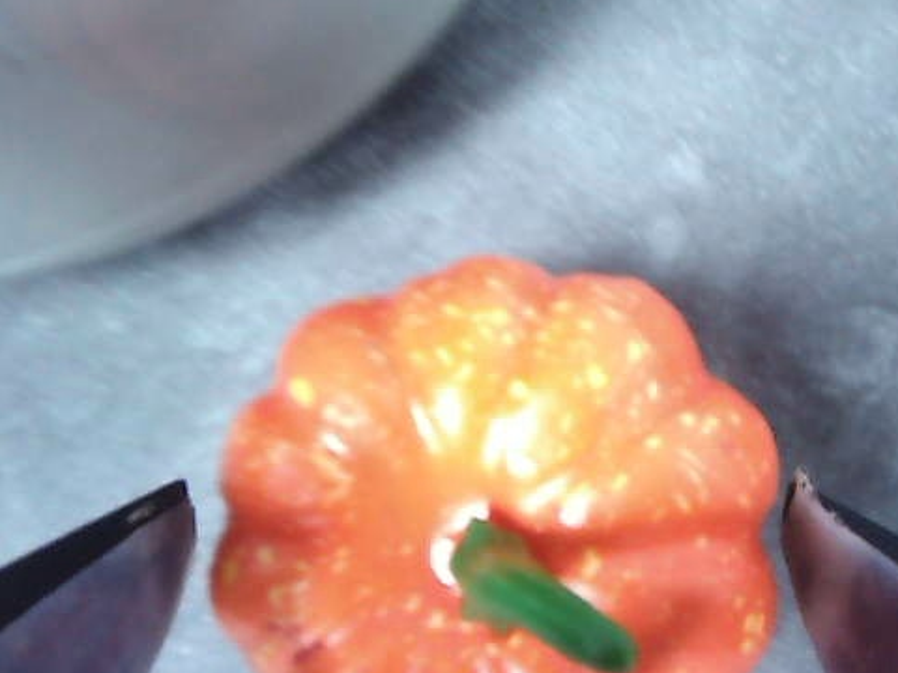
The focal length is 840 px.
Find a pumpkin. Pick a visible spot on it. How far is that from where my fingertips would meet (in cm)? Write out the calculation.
Where the fingertips would meet: pixel (491, 503), depth ~ 13.4 cm
Pumpkin: pixel (496, 457), depth ~ 10.5 cm
Forward = object depth - fingertip depth = 10.5 - 13.4 = -2.9 cm
Right of the fingertips ~ 0.1 cm
Down from the fingertips ~ -1.1 cm
Straight-line distance = sqrt(forward**2 + right**2 + down**2) = sqrt((-2.9)**2 + 0.1**2 + (-1.1)**2) = 3.1 cm
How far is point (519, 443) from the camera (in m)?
0.104
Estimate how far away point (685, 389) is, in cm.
11.0
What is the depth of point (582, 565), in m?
0.102
